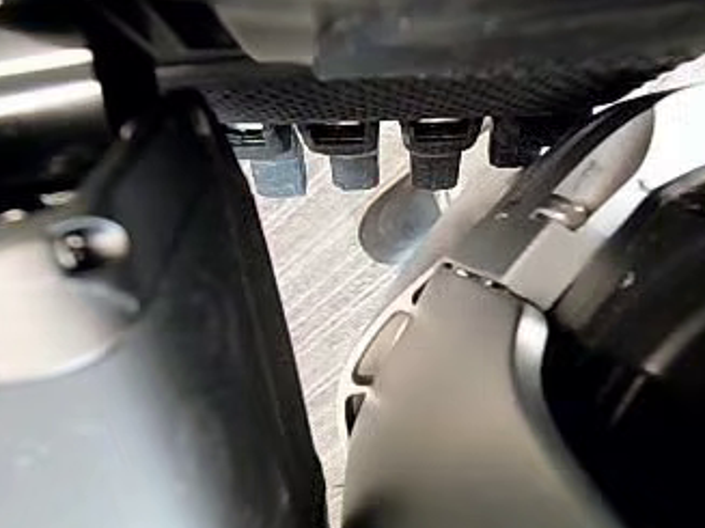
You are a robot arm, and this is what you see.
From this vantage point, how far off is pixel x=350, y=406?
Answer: 0.102 metres
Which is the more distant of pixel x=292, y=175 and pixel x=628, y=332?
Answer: Pixel x=292, y=175
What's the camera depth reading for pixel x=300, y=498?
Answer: 0.067 metres
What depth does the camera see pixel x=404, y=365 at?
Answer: 0.077 metres
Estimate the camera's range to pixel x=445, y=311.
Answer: 0.082 metres
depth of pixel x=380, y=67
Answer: 0.063 metres
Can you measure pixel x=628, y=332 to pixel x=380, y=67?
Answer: 0.057 metres
